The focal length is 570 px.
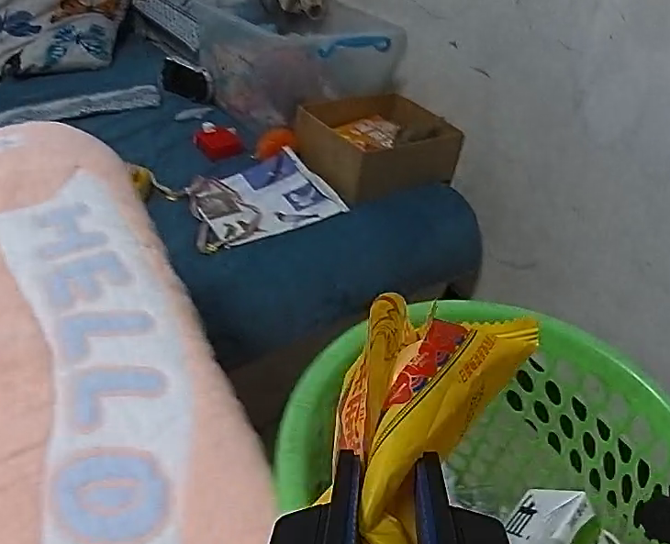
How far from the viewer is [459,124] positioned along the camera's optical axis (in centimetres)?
106.9

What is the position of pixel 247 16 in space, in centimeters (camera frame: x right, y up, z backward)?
(-21.8, 61.6, -125.5)

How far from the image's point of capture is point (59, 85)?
1.328 meters

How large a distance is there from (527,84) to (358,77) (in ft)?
1.152

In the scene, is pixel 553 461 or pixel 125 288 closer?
pixel 125 288

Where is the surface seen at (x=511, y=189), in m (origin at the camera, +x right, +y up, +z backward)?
(0.326, 0.158, -1.011)

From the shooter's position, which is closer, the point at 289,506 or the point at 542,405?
the point at 289,506

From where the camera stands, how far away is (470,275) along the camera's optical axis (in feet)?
3.800

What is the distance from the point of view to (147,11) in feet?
5.103

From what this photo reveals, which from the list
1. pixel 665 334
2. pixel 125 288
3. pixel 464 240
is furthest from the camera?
pixel 464 240

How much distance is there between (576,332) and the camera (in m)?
0.358

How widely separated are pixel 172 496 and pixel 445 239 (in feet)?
2.733

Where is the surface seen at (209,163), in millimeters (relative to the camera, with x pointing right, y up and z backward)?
(-238, 207, -1043)

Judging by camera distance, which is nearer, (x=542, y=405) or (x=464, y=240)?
(x=542, y=405)

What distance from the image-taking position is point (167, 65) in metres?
1.283

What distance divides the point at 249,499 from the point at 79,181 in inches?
11.94

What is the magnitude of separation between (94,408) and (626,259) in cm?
84.7

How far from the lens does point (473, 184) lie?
1.085 m

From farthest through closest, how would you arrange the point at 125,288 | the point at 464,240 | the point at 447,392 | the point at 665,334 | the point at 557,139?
the point at 464,240 > the point at 557,139 > the point at 665,334 > the point at 125,288 > the point at 447,392

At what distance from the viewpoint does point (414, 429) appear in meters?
0.110

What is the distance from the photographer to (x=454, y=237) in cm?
101.6

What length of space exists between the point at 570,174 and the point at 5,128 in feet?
2.743

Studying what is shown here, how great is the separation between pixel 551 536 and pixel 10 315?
328 millimetres
